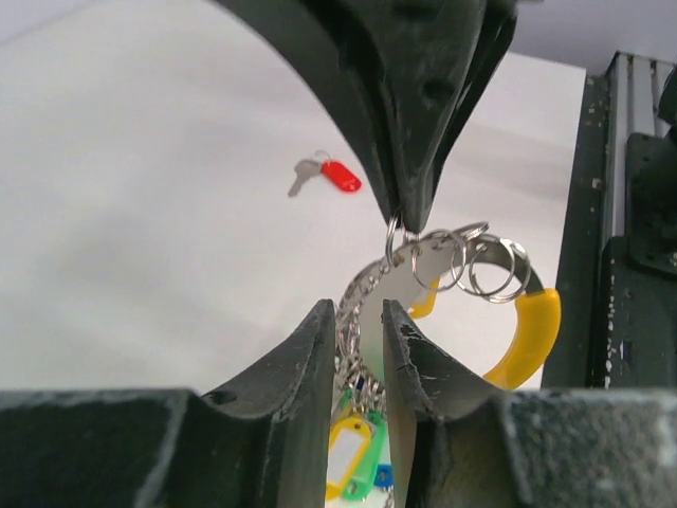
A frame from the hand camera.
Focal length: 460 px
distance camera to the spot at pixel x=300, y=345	10.5 cm.
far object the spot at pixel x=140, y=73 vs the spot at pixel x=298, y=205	The spot at pixel x=140, y=73.
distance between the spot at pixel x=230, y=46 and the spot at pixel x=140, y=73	12.3 cm.
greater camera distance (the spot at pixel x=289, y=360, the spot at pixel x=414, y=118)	The spot at pixel x=414, y=118.
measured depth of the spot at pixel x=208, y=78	55.3 cm.
